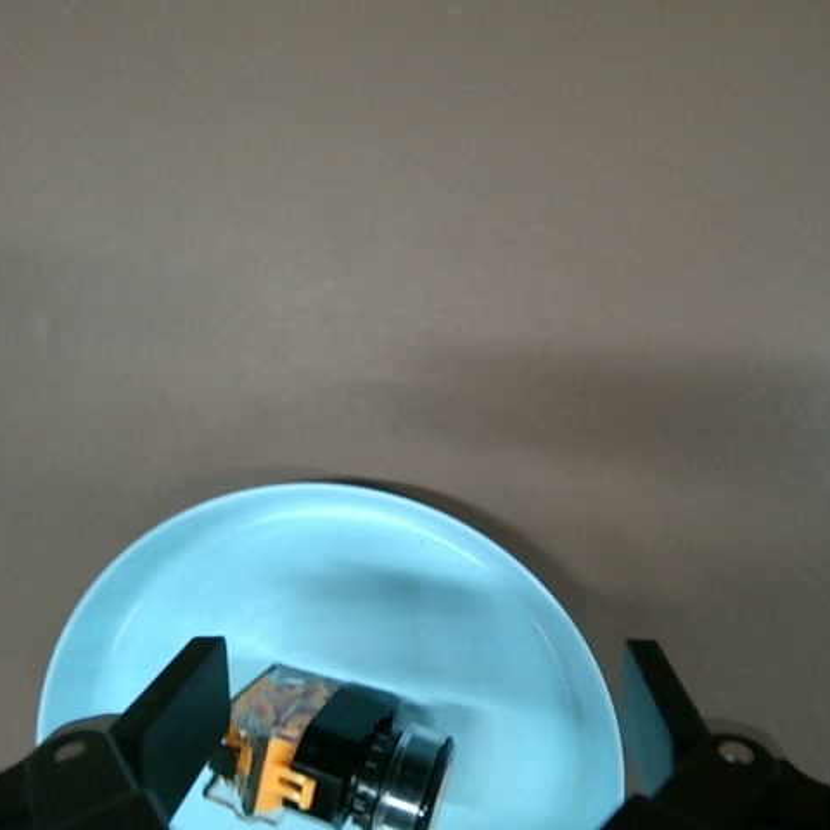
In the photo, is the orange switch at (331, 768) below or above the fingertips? below
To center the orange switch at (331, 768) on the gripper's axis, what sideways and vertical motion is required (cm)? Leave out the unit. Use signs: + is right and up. -2.8, -3.7
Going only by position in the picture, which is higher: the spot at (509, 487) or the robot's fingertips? the spot at (509, 487)
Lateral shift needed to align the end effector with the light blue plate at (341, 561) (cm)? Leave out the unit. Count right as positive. -3.0
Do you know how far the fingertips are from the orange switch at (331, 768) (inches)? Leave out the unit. 2.0
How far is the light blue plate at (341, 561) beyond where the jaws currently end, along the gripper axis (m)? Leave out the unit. 0.049
